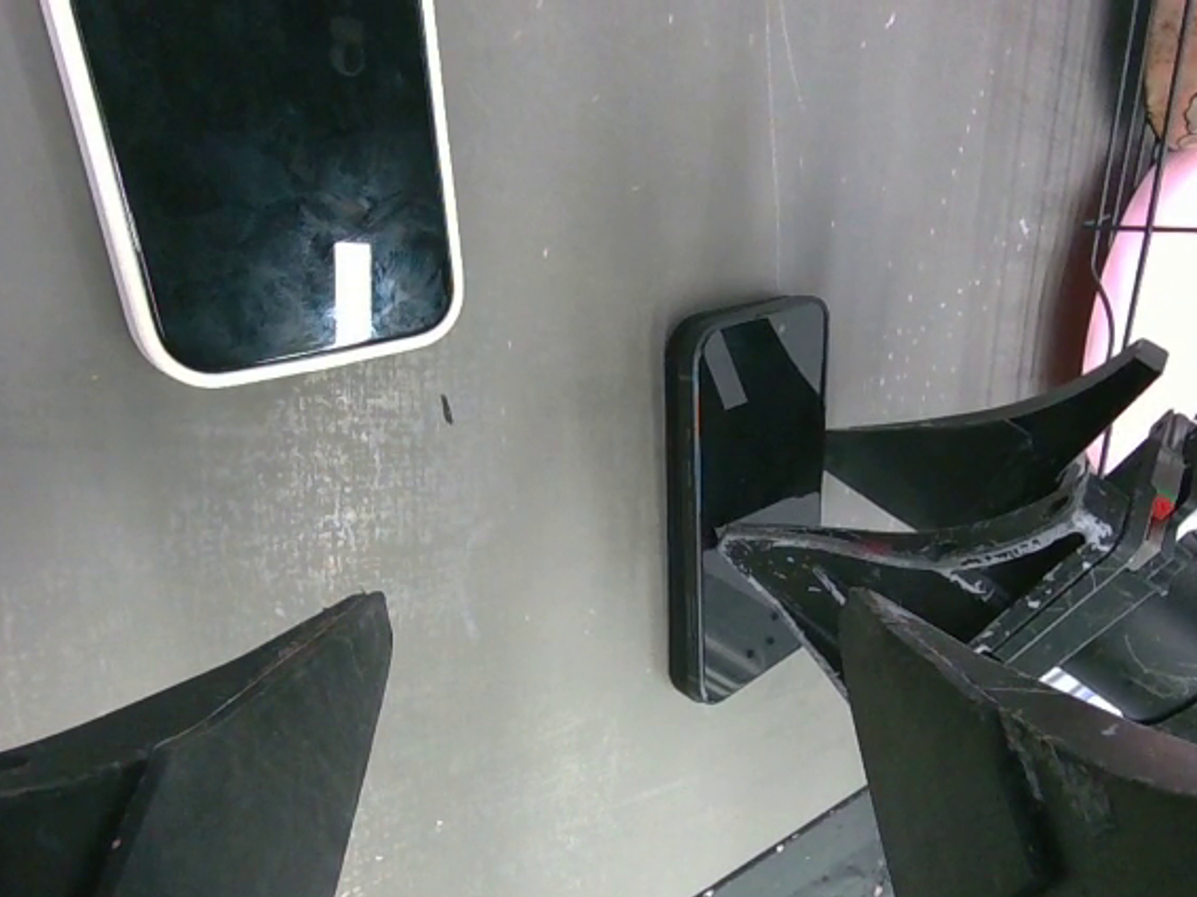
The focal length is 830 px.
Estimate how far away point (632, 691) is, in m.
0.31
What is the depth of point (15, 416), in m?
0.16
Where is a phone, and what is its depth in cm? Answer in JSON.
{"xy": [264, 146], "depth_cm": 16.8}
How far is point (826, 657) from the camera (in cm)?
26.9
